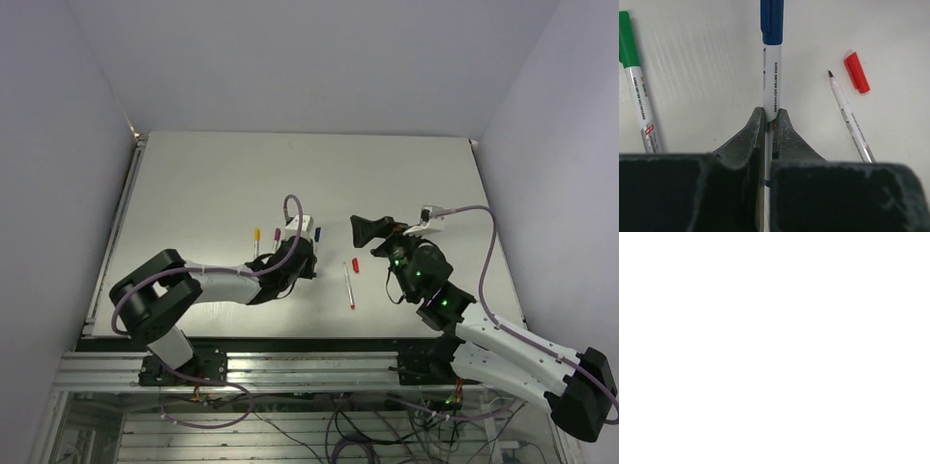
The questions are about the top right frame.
What is the true 3D distance from the uncapped pen at (849, 115) to the green-capped pen at (630, 69), in inches? About 7.4 inches
Longest visible extent of the loose red cap at (856, 71), in inches? About 1.8 inches
I need the width of the loose red cap at (856, 71). (in inches) About 0.6 inches
Quick one: depth of the blue-capped pen at (772, 60), in inches? About 5.1 inches
Tell me the distance from the viewpoint to the uncapped pen at (849, 115). (in inches) About 9.2 inches
